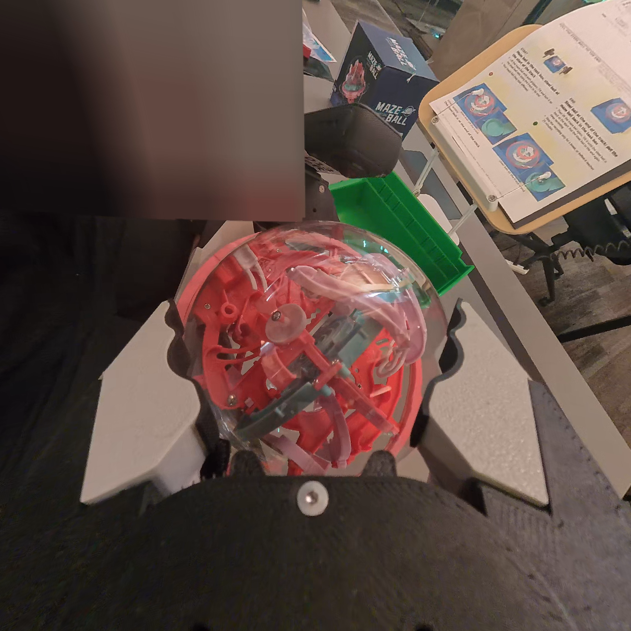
- viewer distance to the spot at pixel (71, 314) (centimeters): 32.2
- the spot at pixel (411, 522) vs the spot at pixel (351, 257) closest: spot at pixel (411, 522)
- lens-to-spot at pixel (342, 288) distance (centimeters): 13.2
- straight-line distance the spot at pixel (97, 447) to the spot at pixel (351, 257) (centimeters): 12.4
- the spot at pixel (430, 175) distance to camera (centimeters): 76.7
